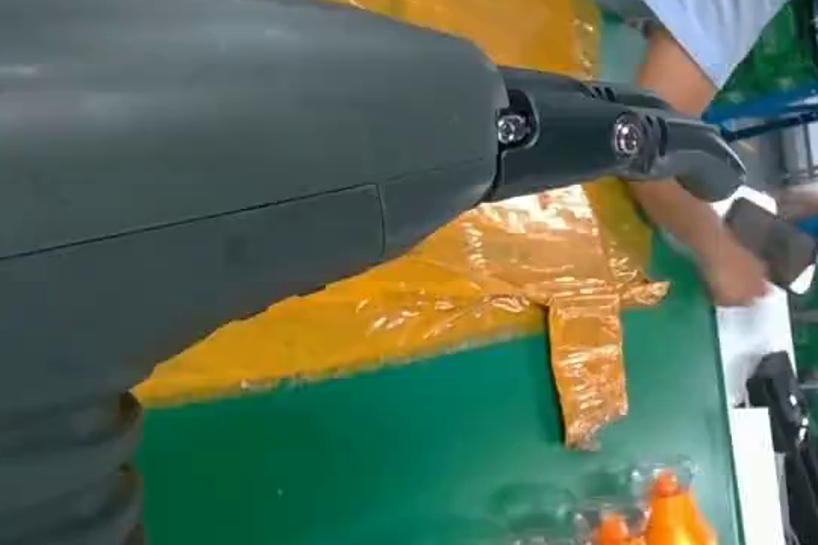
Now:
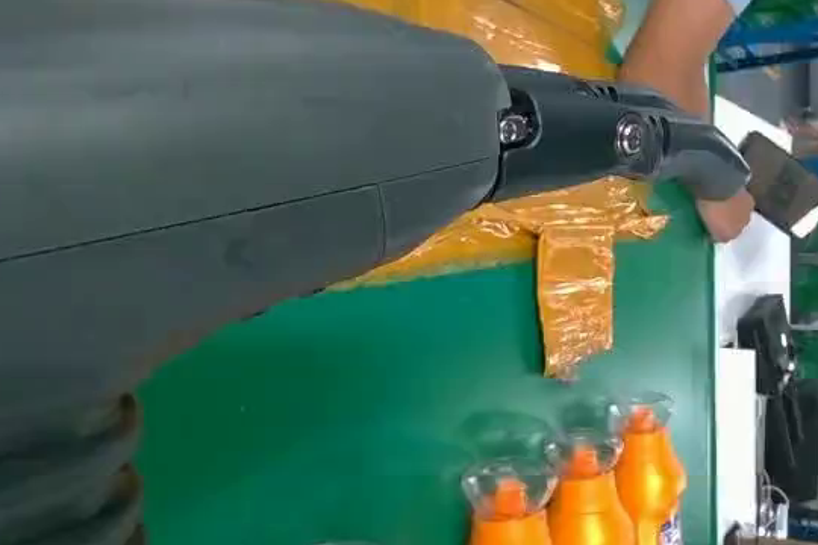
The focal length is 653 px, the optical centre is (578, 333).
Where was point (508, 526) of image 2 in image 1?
out of view
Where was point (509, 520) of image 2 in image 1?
out of view
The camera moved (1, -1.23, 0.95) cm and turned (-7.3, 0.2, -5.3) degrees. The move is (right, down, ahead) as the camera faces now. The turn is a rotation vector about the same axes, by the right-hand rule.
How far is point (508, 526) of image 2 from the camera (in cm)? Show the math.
Match in image 1: out of view, so can't triangulate
Depth ~ 41.2 cm
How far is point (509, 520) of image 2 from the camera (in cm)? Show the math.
Match in image 1: out of view, so can't triangulate
Depth ~ 41.3 cm
